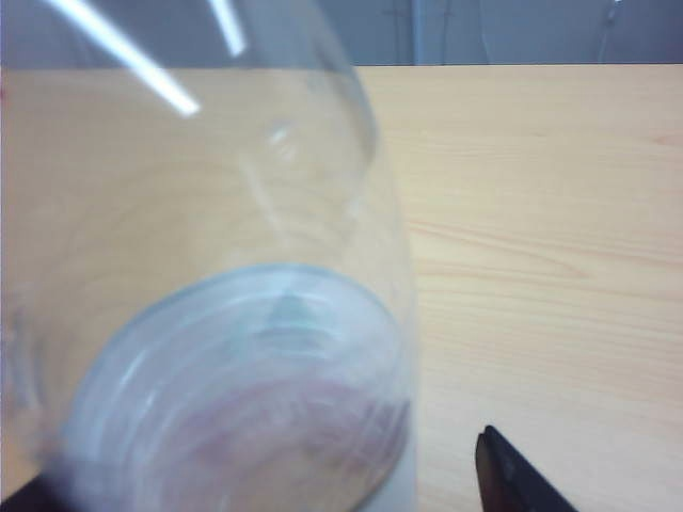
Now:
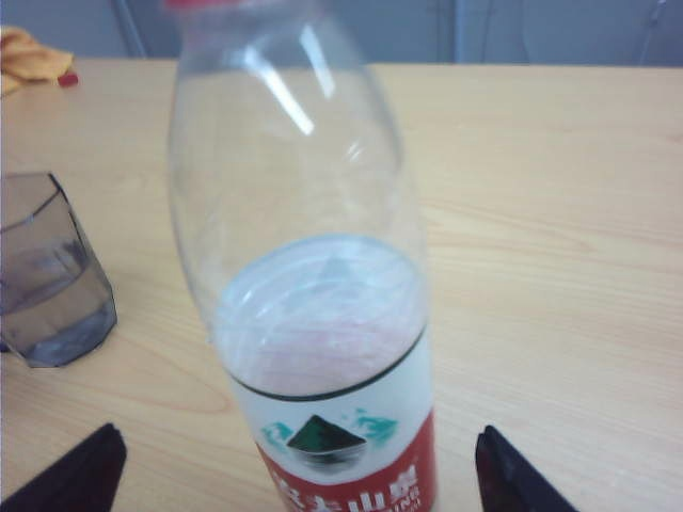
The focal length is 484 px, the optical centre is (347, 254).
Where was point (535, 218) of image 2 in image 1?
[514, 237]
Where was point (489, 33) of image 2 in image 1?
[447, 34]
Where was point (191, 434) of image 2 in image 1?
out of view
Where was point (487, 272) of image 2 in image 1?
[463, 308]
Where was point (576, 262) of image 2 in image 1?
[567, 292]
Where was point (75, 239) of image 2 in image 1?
out of view
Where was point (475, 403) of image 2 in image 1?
[459, 494]
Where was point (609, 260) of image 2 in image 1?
[605, 288]
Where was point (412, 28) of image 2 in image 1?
[369, 30]
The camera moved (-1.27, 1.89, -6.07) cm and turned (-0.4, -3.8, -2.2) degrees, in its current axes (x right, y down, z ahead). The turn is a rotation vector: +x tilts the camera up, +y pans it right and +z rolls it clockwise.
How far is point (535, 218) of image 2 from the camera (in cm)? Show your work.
Match in image 1: (514, 237)
Lens distortion: small
Corrected for the turn = (514, 237) rotated by (0.4, 3.8, 2.2) degrees = (551, 240)
Parallax in y = 240 - 218 = 22 px
Pixels from centre = 240 - 254 = -14 px
Depth = (focal length · move down - pixels from centre · move ahead) / parallax = (484 · 1.89 - (-14) · (-6.07)) / 22 = (914.76 - 84.98) / 22 = 829.78 / 22 = 37.7 cm
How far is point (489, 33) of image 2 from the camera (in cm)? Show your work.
Match in image 1: (447, 34)
Lens distortion: small
Corrected for the turn = (447, 34) rotated by (0.4, 3.8, 2.2) degrees = (490, 31)
Parallax in y = 31 - 33 = -2 px, too small to triangulate
Estimated depth ≈ 170.8 cm
